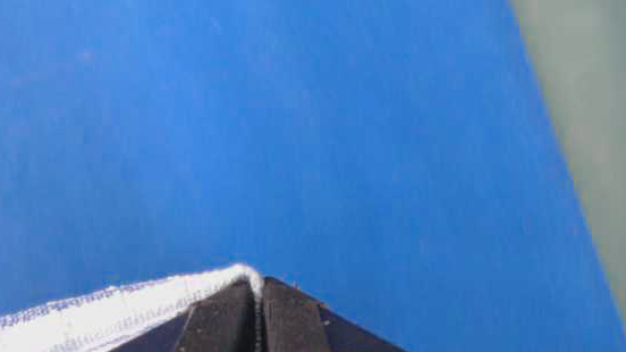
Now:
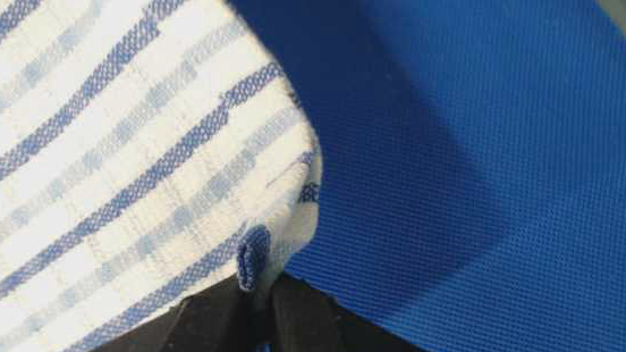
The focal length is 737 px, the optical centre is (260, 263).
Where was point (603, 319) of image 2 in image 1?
out of view
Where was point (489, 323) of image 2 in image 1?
out of view
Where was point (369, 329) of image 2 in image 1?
on the gripper
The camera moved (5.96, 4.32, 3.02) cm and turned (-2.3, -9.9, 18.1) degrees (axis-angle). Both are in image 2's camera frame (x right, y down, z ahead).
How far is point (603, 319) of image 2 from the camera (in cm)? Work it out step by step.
Match in image 1: out of view, so can't triangulate
Depth by eye: about 20.7 cm
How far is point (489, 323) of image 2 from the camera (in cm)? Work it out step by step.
Match in image 1: out of view, so can't triangulate
Depth by eye: about 20.9 cm
